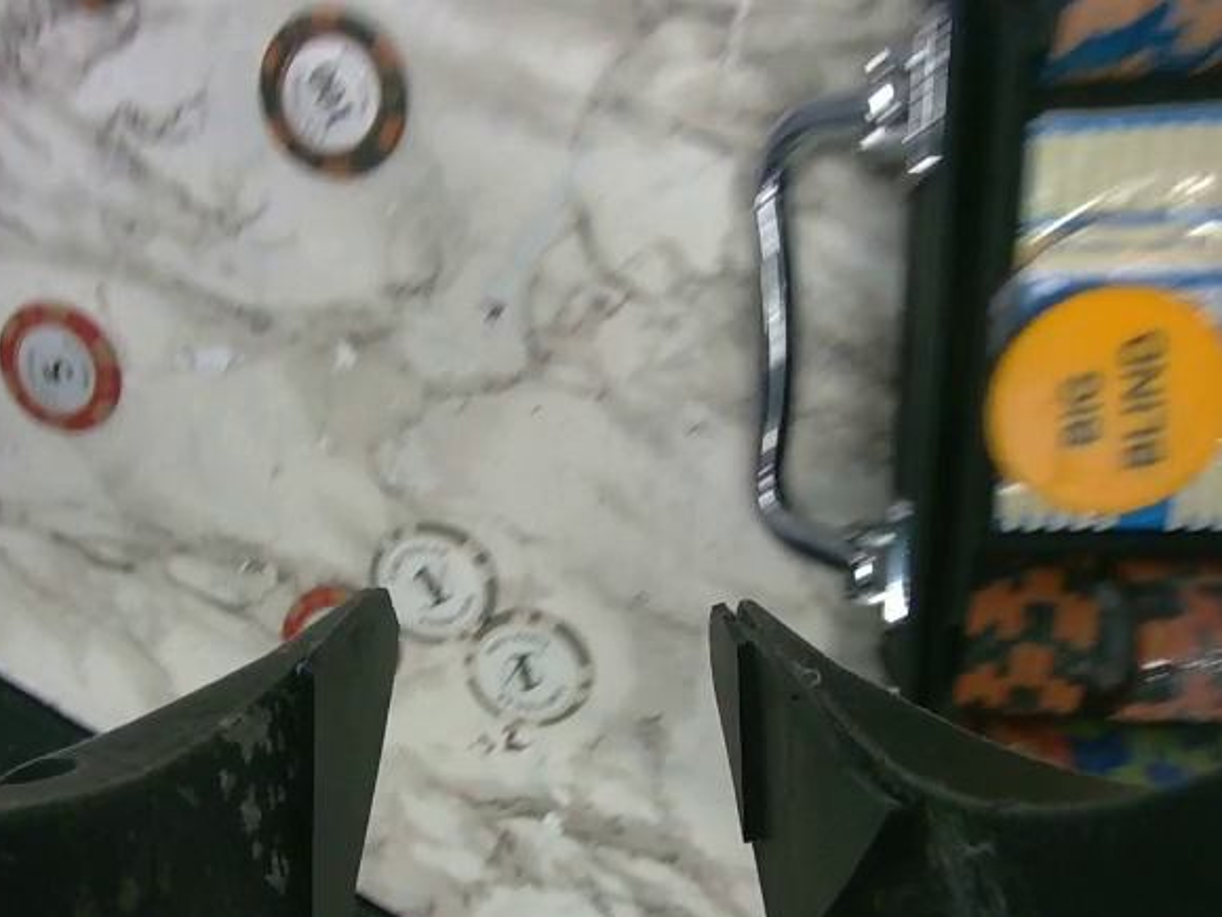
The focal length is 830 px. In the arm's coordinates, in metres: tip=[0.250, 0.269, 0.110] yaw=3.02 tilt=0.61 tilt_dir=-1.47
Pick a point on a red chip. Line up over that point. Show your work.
Red chip: pixel (60, 363)
Where the gripper would land: (619, 491)
Gap right in the image ≈ -0.174 m
Gap up in the image ≈ 0.038 m
Image right, in the arm's axes = (cos(yaw), sin(yaw)) = (cos(3.02), sin(3.02)) = (-0.993, 0.121)
Image up, in the arm's axes = (-sin(yaw), cos(yaw)) = (-0.121, -0.993)
Move = gap right * image right + gap up * image up = -0.174 * (-0.993, 0.121) + 0.038 * (-0.121, -0.993) = (0.168, -0.059) m
Goal = tip + move = (0.250, 0.269) + (0.168, -0.059) = (0.418, 0.210) m
Distance to move = sqrt(0.168^2 + (-0.059)^2) = 0.178 m
Lined up before the move (within 0.02 m)? 0.178 >= 0.02, so no
